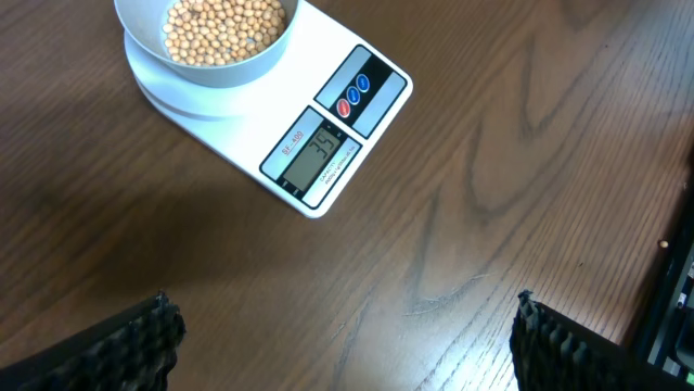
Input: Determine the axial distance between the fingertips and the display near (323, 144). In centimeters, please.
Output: 20.1
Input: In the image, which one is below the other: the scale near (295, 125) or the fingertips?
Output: the fingertips
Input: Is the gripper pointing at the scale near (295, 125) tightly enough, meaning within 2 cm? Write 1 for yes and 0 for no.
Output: 0
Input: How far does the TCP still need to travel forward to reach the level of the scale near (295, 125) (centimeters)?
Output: 20.5
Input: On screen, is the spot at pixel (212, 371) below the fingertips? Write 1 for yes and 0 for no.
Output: 1
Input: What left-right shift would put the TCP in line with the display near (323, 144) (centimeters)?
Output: 2.1 to the left
